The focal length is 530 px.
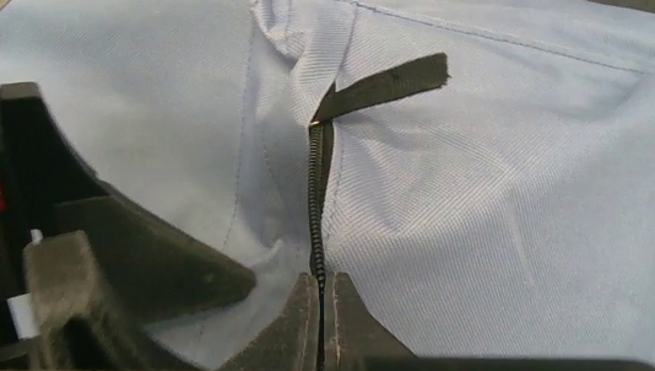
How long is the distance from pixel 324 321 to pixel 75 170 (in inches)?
4.66

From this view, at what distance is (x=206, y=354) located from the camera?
227mm

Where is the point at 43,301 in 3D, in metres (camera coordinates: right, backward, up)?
(-0.044, -0.081, -0.018)

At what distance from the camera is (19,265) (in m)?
0.15

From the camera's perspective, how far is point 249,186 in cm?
23.0

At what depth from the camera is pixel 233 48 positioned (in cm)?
22.7

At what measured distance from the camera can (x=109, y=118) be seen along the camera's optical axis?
239 millimetres

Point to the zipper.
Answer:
[317, 195]

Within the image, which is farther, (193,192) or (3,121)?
(193,192)

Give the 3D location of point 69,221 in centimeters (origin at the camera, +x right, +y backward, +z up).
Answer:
(-9.0, -18.6, -1.3)

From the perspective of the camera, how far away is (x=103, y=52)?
238 mm

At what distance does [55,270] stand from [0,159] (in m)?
0.07

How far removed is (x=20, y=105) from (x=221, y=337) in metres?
0.12

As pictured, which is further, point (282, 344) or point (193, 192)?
point (193, 192)

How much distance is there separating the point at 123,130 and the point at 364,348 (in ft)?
0.61

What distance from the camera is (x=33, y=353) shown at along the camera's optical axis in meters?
0.13

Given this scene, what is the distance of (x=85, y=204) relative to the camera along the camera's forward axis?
18.6 centimetres

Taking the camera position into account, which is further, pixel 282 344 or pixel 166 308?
pixel 166 308
